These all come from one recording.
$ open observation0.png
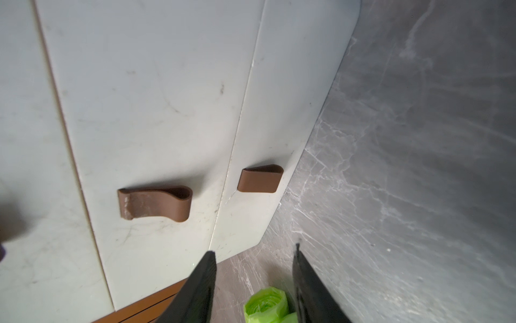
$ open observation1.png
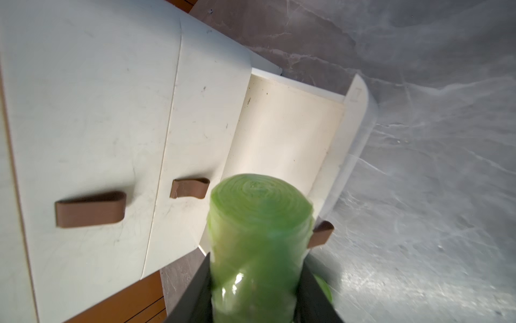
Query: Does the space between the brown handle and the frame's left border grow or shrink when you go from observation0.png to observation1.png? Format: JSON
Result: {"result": "shrink"}
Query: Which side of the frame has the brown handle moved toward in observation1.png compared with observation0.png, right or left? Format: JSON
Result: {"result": "left"}
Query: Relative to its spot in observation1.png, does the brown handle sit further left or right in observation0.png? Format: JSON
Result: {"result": "right"}
